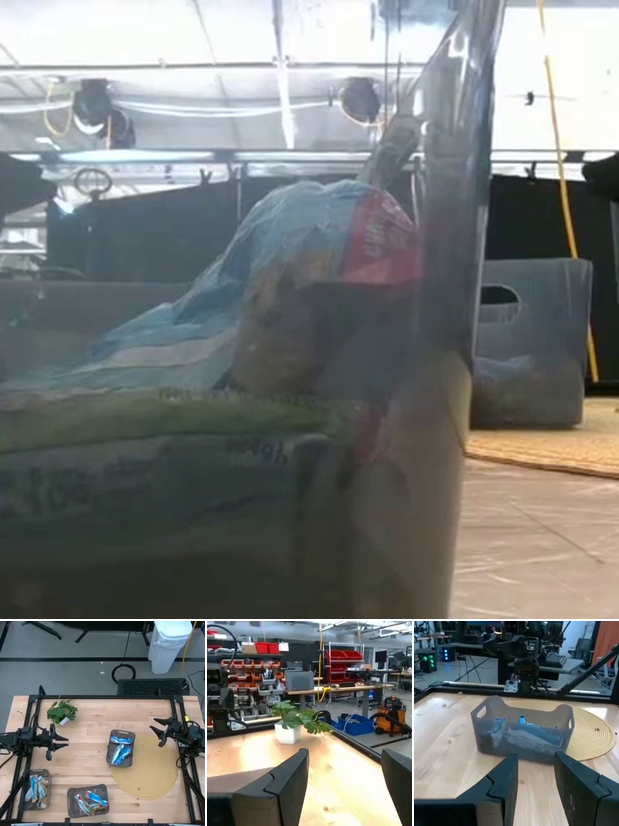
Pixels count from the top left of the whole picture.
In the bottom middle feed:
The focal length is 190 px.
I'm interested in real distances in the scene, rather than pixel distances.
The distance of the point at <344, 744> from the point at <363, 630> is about 5.35 m.
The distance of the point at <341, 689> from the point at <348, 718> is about 0.63 m.
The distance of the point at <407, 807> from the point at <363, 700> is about 3.21 m.
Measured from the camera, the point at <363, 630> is 5.01 m away.
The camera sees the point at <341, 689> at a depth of 2.57 m.
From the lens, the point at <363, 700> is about 3.12 m away.
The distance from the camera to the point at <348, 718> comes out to 3.02 m.
